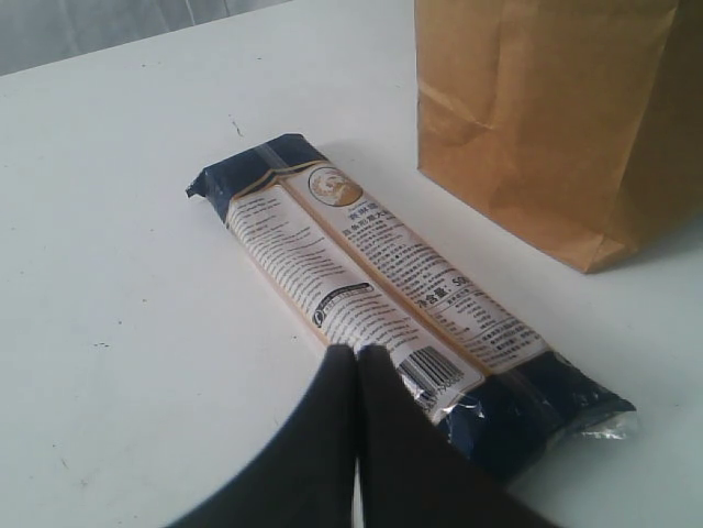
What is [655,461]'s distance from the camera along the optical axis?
21.9 centimetres

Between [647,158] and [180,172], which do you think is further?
[180,172]

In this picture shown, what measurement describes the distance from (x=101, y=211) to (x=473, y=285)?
0.910 ft

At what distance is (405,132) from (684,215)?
20.4 cm

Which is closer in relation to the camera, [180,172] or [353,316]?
[353,316]

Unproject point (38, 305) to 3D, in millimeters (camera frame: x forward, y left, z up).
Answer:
(330, 188, -40)

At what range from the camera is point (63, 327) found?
0.31 meters

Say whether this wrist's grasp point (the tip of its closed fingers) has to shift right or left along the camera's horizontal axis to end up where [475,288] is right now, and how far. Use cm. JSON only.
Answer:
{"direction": "right", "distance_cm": 6.0}

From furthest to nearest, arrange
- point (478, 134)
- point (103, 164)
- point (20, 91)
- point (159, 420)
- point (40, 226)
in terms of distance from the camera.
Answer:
point (20, 91)
point (103, 164)
point (40, 226)
point (478, 134)
point (159, 420)

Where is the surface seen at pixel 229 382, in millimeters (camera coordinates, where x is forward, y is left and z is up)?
(271, 60, -71)

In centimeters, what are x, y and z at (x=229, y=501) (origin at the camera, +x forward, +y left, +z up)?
(6.4, 1.4, -3.0)

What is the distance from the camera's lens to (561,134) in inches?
10.36

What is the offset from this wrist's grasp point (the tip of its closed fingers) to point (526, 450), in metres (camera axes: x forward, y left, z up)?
(0.085, -0.065, -0.047)

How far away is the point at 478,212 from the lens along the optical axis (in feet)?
1.13

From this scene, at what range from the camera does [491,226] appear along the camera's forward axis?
1.096 feet

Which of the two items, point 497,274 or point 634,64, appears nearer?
point 634,64

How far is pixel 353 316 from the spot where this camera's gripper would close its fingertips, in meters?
0.14

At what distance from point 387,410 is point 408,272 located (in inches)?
7.57

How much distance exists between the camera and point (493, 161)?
302 millimetres

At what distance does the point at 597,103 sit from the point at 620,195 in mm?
49

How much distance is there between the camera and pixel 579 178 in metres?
0.27

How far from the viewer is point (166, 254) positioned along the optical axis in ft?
1.15

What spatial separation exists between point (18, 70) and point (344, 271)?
56.8 cm

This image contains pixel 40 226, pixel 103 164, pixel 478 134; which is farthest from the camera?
pixel 103 164

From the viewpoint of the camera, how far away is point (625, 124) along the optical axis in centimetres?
24.2

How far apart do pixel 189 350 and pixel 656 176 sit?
251 mm

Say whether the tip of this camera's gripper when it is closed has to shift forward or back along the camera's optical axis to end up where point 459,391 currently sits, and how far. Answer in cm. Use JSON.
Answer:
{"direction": "forward", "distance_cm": 9.4}
